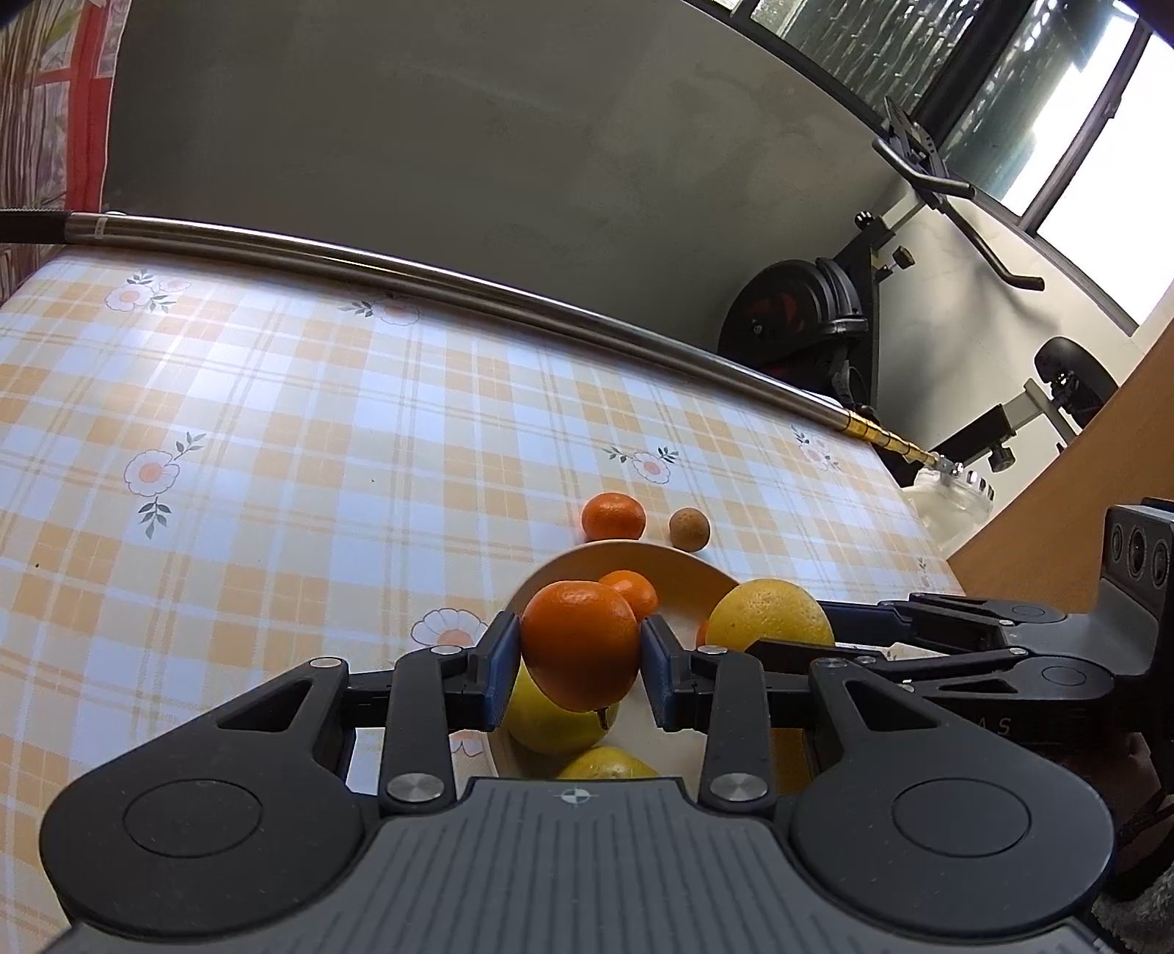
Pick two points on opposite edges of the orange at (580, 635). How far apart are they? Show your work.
Real size ≈ 3.5 cm
Endpoints: (580, 581), (580, 711)
Apparent size = 711 - 581 = 130 px
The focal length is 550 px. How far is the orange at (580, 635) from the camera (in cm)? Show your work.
Distance from the camera = focal length × real size / apparent size = 550 × 3.5 / 130 = 14.8 cm
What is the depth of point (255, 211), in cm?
109.6
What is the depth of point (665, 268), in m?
1.469
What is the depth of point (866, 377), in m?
1.074
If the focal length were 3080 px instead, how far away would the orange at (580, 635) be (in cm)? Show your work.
Distance from the camera = focal length × real size / apparent size = 3080 × 3.5 / 130 = 82.9 cm
